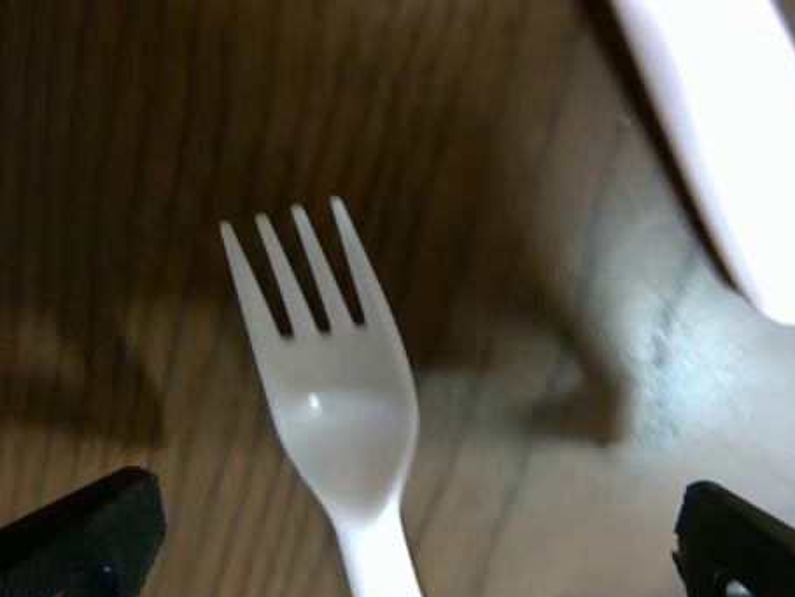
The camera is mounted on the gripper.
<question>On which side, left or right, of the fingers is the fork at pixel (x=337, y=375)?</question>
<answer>left</answer>
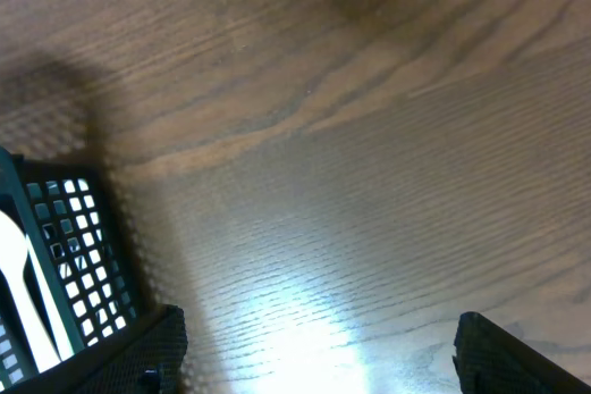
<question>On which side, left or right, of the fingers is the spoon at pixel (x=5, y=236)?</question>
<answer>left</answer>
